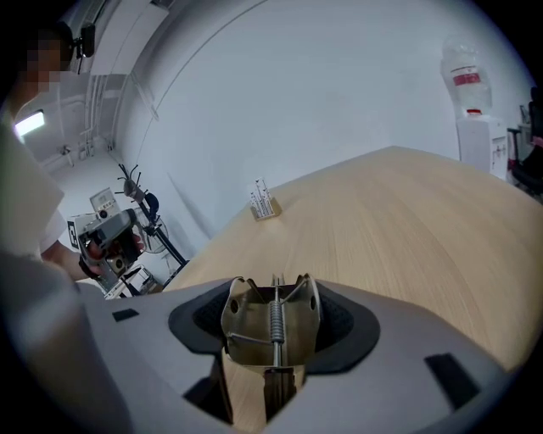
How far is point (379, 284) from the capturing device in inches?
4.59

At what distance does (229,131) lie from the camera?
0.837m

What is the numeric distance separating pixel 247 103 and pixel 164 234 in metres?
1.428

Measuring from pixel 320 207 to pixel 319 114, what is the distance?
2.153 feet

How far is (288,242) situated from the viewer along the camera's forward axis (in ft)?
0.942

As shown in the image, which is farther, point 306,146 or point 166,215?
point 166,215

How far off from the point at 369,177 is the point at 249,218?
51.1 cm

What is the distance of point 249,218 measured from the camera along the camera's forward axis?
579mm

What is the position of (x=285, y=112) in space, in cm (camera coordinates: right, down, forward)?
(7.8, -65.1, 67.3)

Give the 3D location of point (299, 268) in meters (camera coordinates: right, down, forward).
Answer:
(0.046, 0.090, 0.208)

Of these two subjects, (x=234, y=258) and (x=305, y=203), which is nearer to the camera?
(x=234, y=258)

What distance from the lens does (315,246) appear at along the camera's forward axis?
238 millimetres

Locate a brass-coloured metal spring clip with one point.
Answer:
(246, 326)

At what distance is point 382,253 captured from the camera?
0.149 meters

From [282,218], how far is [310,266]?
0.756 ft

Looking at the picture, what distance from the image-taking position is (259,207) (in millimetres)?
476

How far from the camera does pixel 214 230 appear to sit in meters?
1.513

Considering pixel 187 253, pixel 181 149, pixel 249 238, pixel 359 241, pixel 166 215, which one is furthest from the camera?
pixel 187 253
